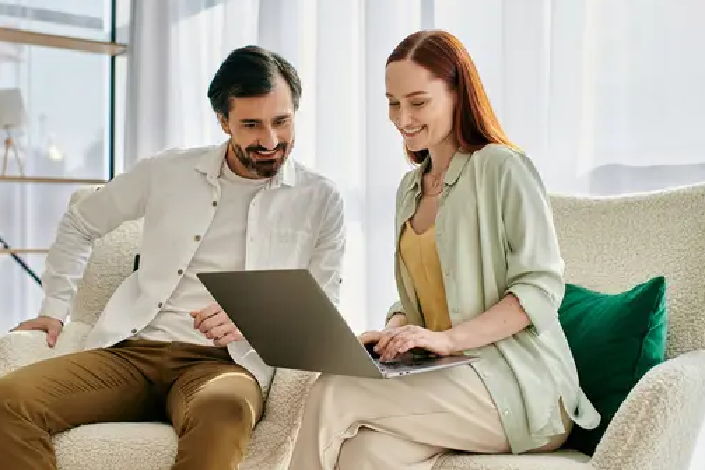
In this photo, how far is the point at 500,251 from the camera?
162cm

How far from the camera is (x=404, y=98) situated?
5.51ft

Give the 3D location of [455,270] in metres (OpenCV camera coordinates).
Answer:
(0.17, 0.06, 1.61)

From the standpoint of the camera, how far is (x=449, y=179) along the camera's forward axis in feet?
5.48

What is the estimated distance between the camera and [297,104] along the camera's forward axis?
214cm

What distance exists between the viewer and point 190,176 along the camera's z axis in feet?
7.07

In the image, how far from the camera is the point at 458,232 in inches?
63.8

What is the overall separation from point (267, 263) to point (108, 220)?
43 centimetres

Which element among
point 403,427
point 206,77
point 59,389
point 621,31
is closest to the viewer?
point 403,427

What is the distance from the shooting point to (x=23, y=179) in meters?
4.74

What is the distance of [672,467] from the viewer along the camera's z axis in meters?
1.53

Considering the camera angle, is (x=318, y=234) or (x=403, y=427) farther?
(x=318, y=234)

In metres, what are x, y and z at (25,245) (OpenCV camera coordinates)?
(-1.77, 0.06, 5.25)

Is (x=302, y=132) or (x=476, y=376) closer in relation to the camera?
(x=476, y=376)

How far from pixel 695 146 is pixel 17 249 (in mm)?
3531

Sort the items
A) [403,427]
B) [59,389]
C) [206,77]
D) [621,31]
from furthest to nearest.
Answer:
[206,77]
[621,31]
[59,389]
[403,427]

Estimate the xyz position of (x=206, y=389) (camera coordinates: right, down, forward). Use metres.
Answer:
(-0.26, 0.28, 1.74)

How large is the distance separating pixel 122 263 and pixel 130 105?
238 cm

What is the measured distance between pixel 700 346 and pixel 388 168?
54.6 inches

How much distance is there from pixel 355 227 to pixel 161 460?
1588 mm

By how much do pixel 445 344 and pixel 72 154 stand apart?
4.33 meters

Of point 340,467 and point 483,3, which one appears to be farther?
point 483,3

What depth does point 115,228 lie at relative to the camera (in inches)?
89.3
